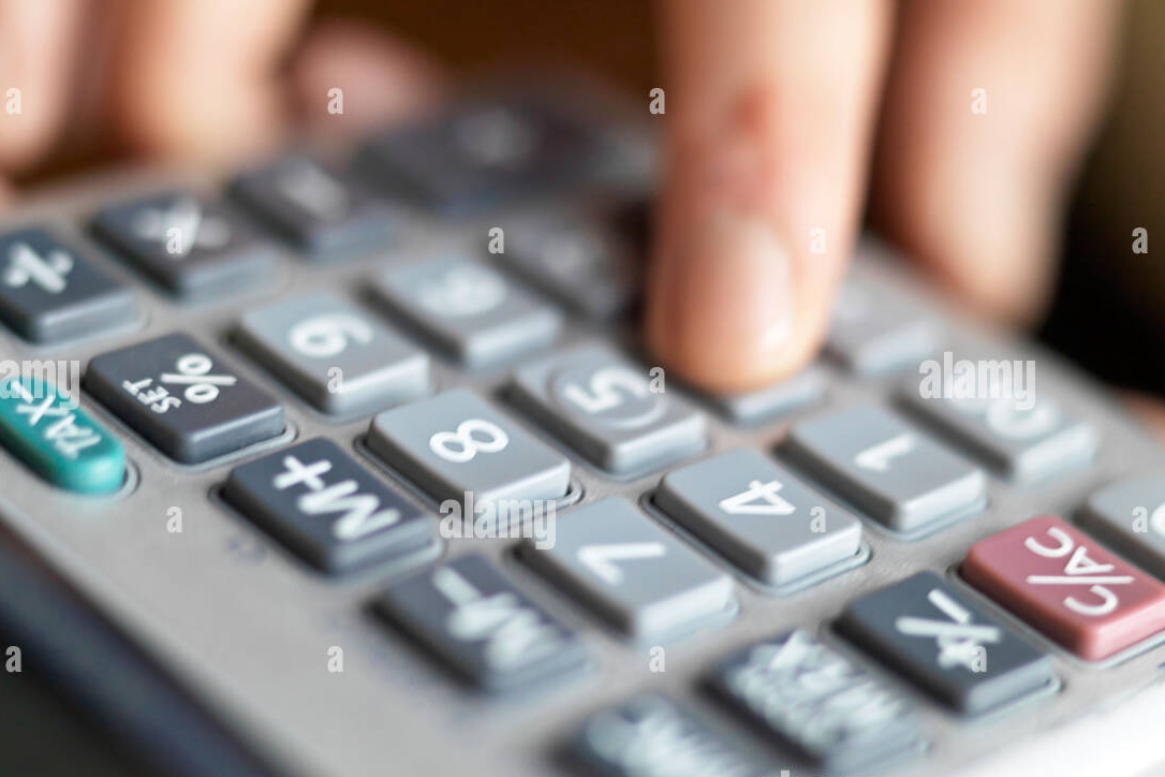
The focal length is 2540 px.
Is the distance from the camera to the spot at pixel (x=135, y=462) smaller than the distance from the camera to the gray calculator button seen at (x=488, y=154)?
yep
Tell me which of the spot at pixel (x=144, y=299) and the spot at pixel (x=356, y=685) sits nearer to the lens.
the spot at pixel (x=356, y=685)
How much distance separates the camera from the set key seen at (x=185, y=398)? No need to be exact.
0.18 m
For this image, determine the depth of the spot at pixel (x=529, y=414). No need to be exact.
0.18 m
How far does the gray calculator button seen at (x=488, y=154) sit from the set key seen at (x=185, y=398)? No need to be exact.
0.05 m
